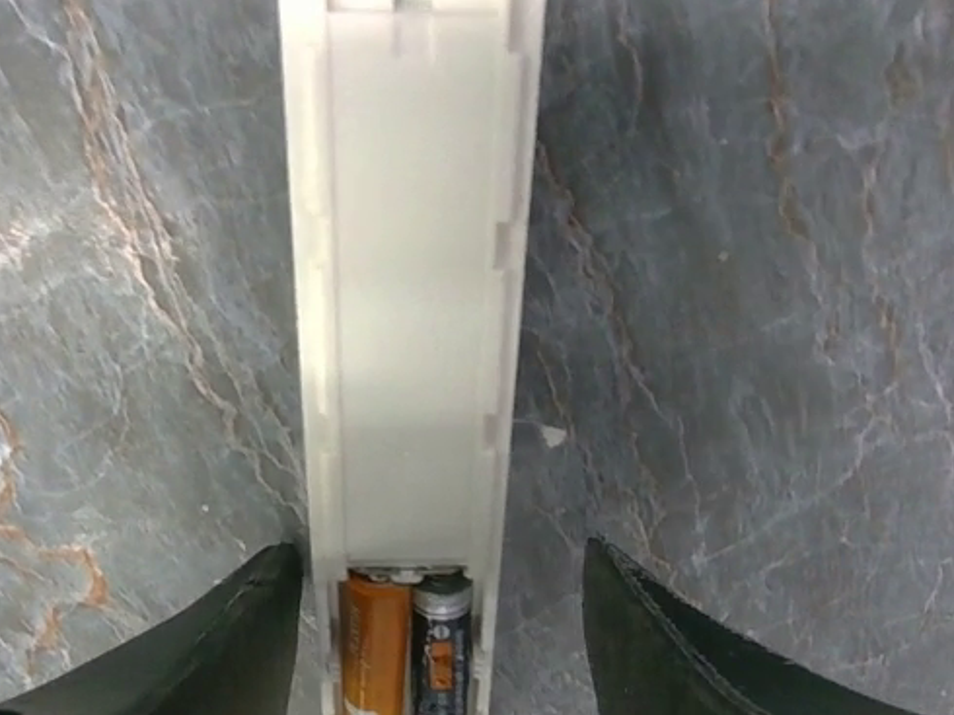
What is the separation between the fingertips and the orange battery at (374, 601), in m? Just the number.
0.021
